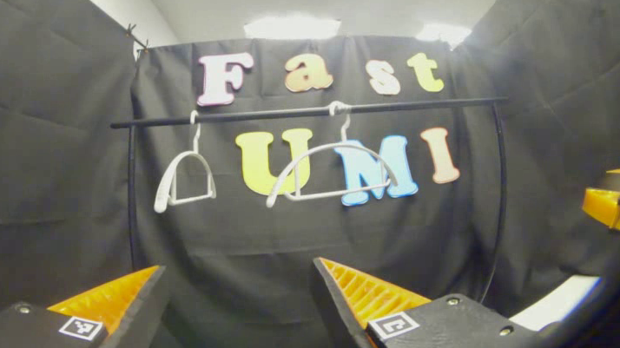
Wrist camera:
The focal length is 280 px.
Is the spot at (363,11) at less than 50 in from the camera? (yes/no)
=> No
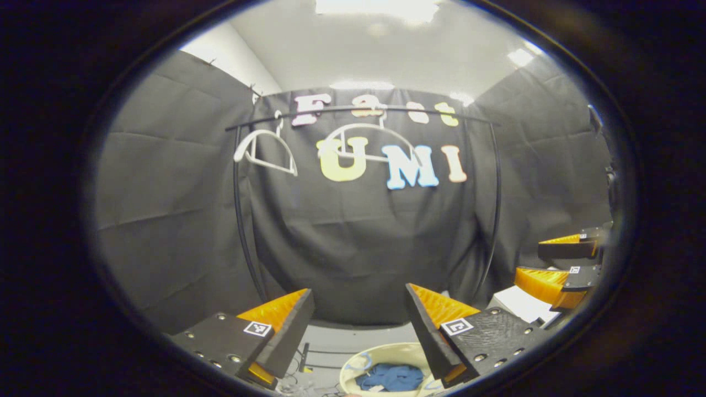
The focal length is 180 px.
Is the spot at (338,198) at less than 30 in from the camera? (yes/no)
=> No
